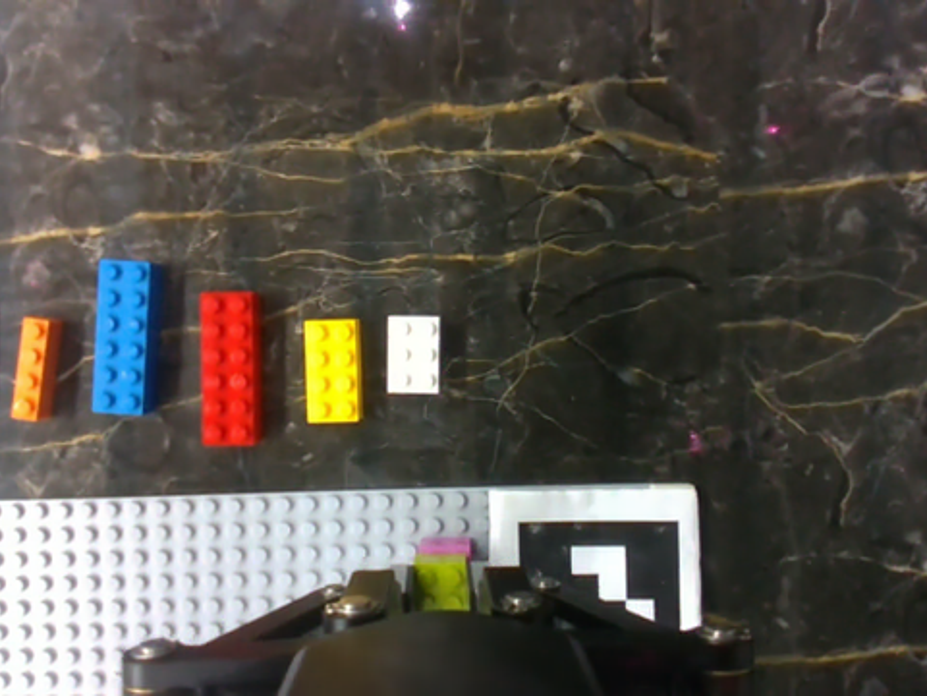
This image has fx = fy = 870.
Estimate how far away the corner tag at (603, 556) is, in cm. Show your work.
Actual size ≈ 6.5 cm
Edges: (491, 556), (698, 556)
Size in pixels = 698 - 491 = 207 px
Depth = focal length × actual size / size in pixels = 870 × 6.5 / 207 = 27.3 cm
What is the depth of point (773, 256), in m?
0.27
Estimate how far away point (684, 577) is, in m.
0.27
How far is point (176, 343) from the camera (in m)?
0.28
